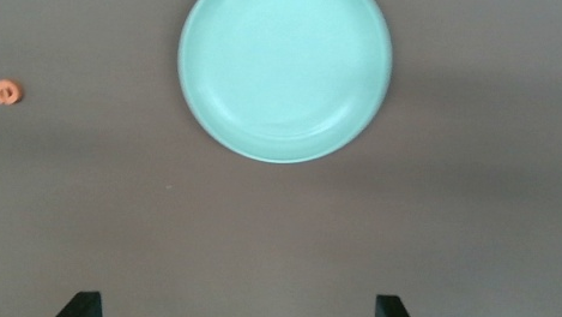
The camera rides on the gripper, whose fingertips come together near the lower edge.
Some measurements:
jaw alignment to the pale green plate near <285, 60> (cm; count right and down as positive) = [+2.6, -9.9]
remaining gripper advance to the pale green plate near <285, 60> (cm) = 31.0
